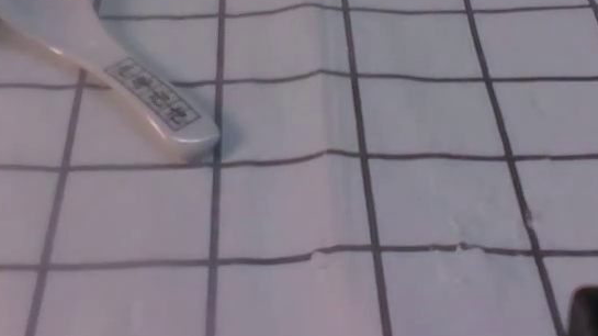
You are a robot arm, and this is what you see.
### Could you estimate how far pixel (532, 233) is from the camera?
The depth is 0.299 m.

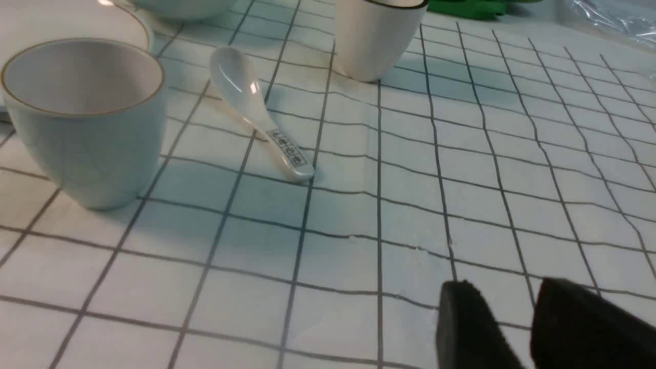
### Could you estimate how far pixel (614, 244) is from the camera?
The depth is 0.334 m.

